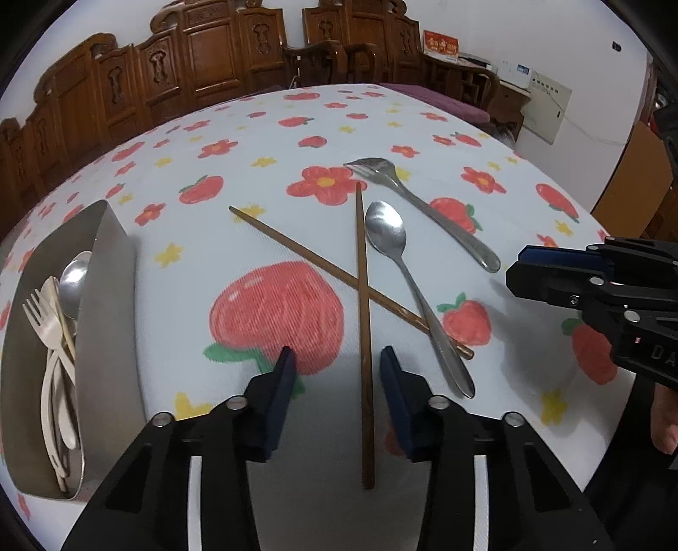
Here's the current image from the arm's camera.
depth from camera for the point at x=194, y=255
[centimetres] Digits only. 17.1
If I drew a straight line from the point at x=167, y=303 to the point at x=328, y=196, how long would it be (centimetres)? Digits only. 15.2
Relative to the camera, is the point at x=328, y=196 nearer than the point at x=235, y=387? no
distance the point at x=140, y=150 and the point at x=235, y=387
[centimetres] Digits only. 48.1
